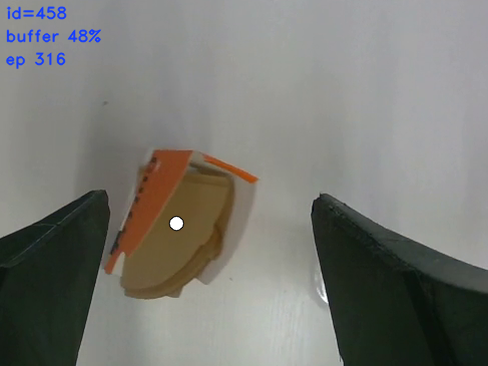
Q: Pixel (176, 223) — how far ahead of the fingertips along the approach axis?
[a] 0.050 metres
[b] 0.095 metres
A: b
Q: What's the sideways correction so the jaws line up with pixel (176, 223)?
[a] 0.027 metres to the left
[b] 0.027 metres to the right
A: a
